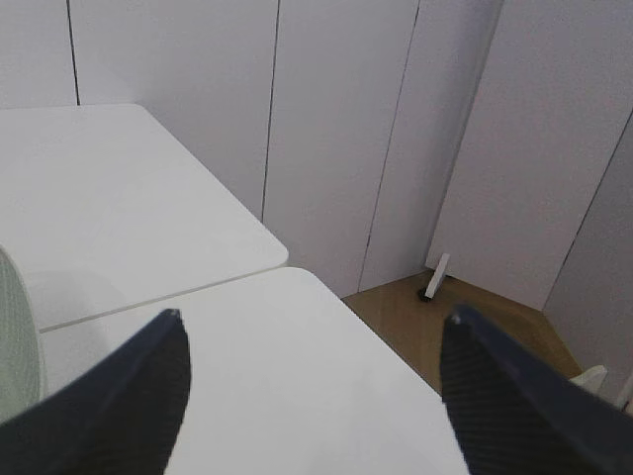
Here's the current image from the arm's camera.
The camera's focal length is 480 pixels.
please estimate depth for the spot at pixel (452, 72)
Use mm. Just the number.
1406
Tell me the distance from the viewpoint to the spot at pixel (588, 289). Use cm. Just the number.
135.7
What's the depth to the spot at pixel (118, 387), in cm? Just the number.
8.2
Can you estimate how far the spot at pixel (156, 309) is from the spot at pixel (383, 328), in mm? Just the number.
1150
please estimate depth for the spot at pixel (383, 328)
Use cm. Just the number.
150.9
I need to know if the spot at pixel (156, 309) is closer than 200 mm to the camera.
no
